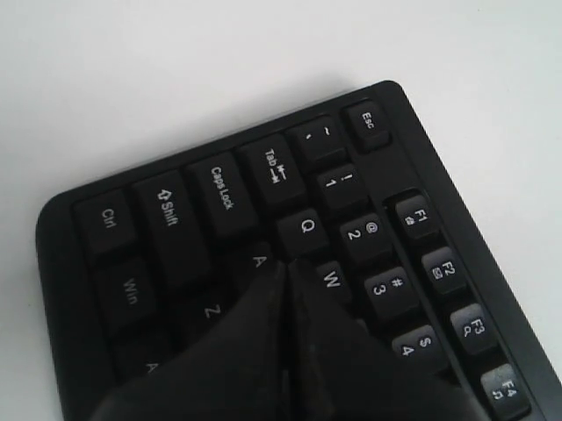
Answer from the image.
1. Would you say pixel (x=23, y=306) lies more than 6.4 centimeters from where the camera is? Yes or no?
yes
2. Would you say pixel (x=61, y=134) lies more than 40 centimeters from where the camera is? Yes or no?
no
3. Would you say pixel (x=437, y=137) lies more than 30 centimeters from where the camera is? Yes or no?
no
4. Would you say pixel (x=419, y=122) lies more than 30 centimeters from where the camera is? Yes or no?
no
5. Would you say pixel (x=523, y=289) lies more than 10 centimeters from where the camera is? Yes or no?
yes
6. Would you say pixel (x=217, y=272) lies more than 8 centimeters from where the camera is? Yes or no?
yes
